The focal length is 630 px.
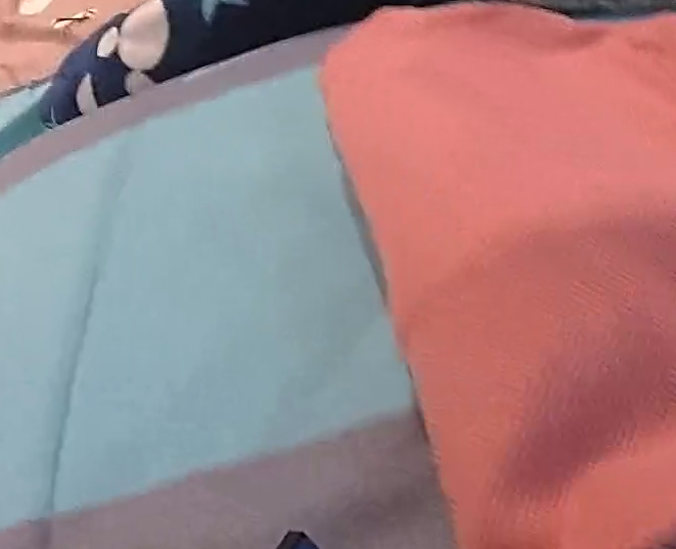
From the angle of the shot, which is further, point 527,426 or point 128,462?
point 128,462

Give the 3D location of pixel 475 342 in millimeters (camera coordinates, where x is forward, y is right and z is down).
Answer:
(119, 26, 13)

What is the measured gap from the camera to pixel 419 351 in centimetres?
12.9

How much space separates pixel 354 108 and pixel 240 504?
0.135m

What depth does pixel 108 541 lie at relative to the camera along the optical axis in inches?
5.63

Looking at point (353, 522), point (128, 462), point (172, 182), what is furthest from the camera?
point (172, 182)

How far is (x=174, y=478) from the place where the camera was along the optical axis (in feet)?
0.503

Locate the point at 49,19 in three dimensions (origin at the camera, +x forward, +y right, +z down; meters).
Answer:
(0.827, -0.455, -0.388)

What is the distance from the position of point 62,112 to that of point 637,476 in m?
0.569

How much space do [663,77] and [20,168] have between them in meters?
0.379

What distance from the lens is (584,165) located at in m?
0.142

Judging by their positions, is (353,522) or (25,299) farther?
(25,299)

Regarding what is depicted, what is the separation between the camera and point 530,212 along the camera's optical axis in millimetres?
128

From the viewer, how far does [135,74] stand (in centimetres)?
48.7

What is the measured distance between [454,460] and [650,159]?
92mm

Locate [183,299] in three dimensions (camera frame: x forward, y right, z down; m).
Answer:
(0.210, -0.053, 0.007)

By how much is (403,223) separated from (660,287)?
6.7cm

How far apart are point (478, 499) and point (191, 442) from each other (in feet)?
0.287

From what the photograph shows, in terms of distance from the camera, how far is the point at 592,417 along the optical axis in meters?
0.100

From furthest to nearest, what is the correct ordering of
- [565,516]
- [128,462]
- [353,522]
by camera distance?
[128,462] > [353,522] > [565,516]

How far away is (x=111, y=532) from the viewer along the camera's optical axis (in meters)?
0.145

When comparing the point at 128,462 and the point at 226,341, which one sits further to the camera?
the point at 226,341

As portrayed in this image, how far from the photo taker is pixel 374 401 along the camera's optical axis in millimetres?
156
